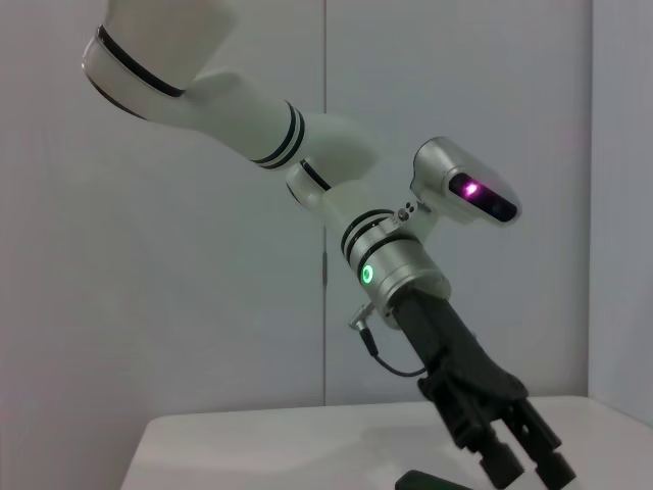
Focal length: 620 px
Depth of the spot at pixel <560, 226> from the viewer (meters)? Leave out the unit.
0.814
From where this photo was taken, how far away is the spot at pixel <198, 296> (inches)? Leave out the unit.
28.6
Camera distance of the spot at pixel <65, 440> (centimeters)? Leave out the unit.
71.7
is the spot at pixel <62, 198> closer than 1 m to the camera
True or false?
true
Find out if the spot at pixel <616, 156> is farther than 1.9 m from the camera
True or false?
false
